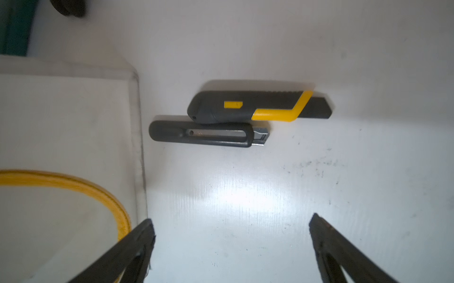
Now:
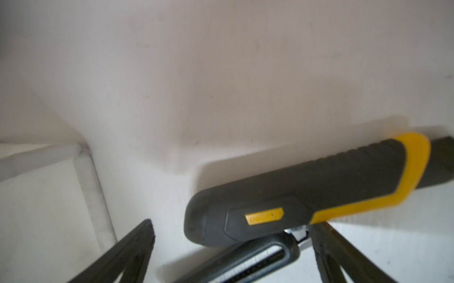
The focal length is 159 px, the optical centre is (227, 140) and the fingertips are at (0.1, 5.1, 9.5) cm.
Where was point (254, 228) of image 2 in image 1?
[226, 110]
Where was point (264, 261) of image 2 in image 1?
[233, 138]
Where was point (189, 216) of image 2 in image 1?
[193, 102]
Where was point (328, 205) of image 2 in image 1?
[262, 107]
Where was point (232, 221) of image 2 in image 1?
[216, 103]
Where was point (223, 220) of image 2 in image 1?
[210, 103]
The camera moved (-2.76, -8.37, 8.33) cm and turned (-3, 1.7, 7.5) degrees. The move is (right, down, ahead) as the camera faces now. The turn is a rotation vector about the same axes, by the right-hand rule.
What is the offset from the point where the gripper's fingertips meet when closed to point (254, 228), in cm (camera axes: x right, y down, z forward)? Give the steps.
In image 1: (226, 110)
Lens distortion: small, but non-square pixels can throw off triangulation
Depth ≈ 8.8 cm
Right of the camera ≈ 1.5 cm
Down from the camera ≈ 4.5 cm
From the fingertips = (right, down, depth) − fingertips = (1.5, 4.5, 8.8) − (0.1, 5.1, 9.5) = (1.4, -0.6, -0.7) cm
If I closed now, would that point be between the fingertips? yes
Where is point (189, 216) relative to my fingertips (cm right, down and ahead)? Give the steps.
In image 1: (193, 102)
Lens distortion: small, but non-square pixels can throw off triangulation
Depth ≈ 9.7 cm
Right of the camera ≈ -2.3 cm
Down from the camera ≈ 4.4 cm
From the fingertips = (right, down, depth) − fingertips = (-2.3, 4.4, 9.7) − (0.1, 5.1, 9.5) = (-2.4, -0.7, 0.2) cm
If I closed now, would that point be between the fingertips? maybe
